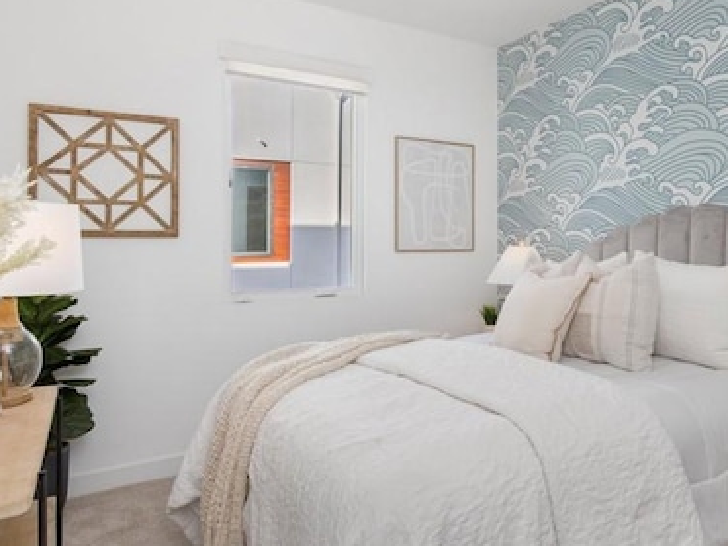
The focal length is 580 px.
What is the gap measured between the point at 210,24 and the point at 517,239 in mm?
2371

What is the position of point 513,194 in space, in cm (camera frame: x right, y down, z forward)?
(111, -58, 410)

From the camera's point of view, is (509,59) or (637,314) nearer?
(637,314)

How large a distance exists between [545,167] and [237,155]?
1.98 m

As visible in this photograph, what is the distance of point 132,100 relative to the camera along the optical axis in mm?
3251

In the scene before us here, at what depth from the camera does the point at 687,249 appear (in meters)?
2.68

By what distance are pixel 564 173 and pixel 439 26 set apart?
133 cm

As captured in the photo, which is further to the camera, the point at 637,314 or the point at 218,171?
the point at 218,171

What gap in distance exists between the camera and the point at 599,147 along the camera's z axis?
3.33 metres

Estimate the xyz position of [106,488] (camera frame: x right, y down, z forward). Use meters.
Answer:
(-1.25, 1.07, 3.28)

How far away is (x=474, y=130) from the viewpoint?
417cm

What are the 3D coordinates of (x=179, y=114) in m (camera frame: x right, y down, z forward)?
(-0.98, -0.88, 3.34)

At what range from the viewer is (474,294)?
424cm

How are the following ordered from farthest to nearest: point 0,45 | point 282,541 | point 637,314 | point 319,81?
point 319,81 > point 0,45 > point 637,314 > point 282,541

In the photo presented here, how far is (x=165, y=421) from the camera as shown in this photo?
11.2ft

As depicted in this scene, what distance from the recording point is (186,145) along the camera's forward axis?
133 inches

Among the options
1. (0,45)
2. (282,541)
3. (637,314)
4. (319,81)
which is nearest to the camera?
(282,541)

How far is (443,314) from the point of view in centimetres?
413

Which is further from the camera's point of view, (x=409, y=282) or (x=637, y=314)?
(x=409, y=282)

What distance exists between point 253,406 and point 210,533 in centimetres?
39

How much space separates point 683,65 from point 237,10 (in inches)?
99.2

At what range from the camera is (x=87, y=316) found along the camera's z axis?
3204 millimetres

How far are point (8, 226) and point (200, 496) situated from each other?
1154 mm
